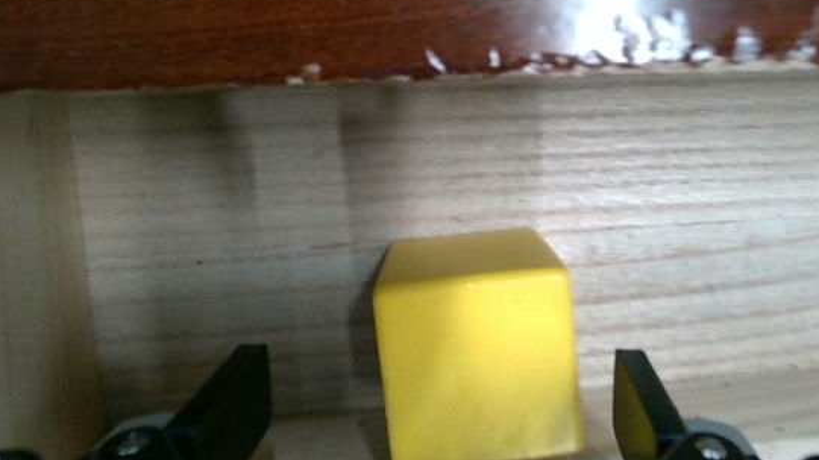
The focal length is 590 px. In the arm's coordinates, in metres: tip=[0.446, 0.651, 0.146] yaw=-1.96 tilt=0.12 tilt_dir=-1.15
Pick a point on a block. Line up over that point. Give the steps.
Block: pixel (473, 307)
Going straight down, the gripper lands at: (447, 363)
Gap right in the image ≈ 0.007 m
Gap up in the image ≈ 0.020 m
Image right, in the arm's axes = (cos(yaw), sin(yaw)) = (cos(-1.96), sin(-1.96)) = (-0.379, -0.925)
Image up, in the arm's axes = (-sin(yaw), cos(yaw)) = (0.925, -0.379)
Move = gap right × image right + gap up × image up = 0.007 × (-0.379, -0.925) + 0.020 × (0.925, -0.379) = (0.016, -0.014) m
Goal = tip + move = (0.446, 0.651) + (0.016, -0.014) = (0.462, 0.637) m
Length of the move = √(0.016² + (-0.014)²) = 0.021 m
Already lined up (within 0.02 m)? 0.021 ≥ 0.02, so no
